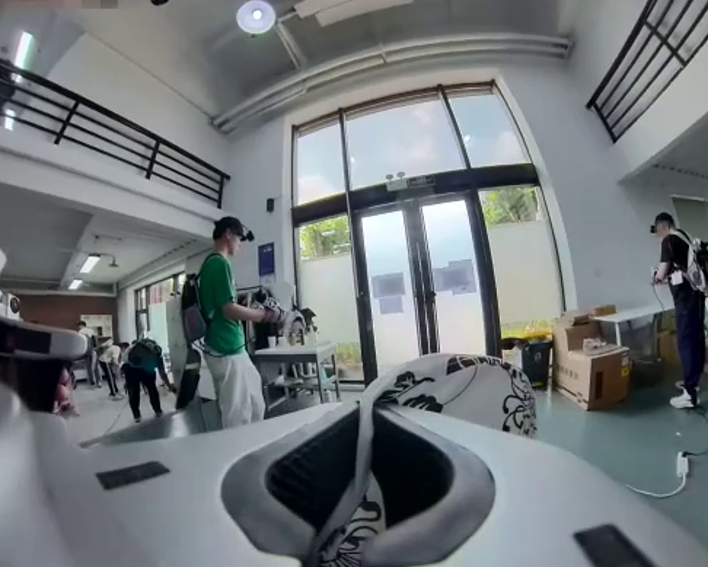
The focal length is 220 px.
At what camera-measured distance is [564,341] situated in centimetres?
152.4

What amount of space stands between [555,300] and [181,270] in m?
6.360

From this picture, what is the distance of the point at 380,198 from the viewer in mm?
2808

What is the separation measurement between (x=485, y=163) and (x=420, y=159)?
34.83 inches

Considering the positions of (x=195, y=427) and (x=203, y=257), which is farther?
(x=203, y=257)

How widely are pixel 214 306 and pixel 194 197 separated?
263.2 centimetres

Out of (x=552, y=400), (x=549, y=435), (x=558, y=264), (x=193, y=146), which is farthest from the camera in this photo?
(x=193, y=146)

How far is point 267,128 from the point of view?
3.282 meters

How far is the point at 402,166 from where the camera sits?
9.242 ft

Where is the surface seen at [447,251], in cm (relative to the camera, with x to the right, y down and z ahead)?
(113.2, -39.7, 251.5)

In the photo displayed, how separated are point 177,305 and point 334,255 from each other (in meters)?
2.689

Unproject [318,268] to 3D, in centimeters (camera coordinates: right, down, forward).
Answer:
(-50.3, -20.5, 307.5)

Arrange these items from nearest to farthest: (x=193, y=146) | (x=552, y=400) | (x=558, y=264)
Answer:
(x=552, y=400), (x=558, y=264), (x=193, y=146)

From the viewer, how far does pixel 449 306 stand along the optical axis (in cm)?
245.5

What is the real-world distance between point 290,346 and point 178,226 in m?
2.128

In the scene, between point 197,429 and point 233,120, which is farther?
point 233,120

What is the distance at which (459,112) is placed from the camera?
8.552 feet

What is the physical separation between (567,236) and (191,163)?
510.7 centimetres

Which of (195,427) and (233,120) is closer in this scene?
(195,427)

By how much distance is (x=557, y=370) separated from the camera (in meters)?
1.599

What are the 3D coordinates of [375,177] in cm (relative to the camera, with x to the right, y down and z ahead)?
(28.3, -149.9, 293.1)

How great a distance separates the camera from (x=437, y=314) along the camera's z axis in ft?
8.181

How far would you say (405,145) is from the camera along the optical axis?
2834 mm
